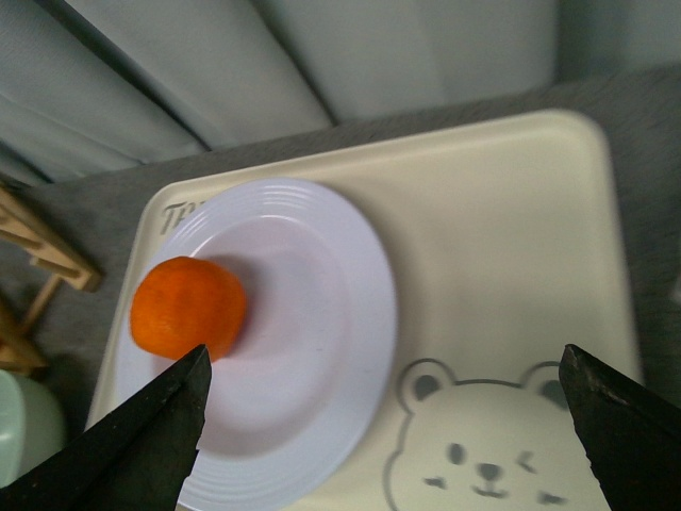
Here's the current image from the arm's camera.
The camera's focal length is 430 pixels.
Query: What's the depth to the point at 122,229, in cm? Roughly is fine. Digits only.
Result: 43
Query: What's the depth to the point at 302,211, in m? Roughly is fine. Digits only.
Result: 0.32
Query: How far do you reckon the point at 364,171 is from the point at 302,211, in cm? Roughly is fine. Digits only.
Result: 6
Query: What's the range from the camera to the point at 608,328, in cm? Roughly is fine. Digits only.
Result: 22
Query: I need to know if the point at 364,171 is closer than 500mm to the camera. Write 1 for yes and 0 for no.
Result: 1
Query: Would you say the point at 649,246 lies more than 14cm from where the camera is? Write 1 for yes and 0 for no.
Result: 1
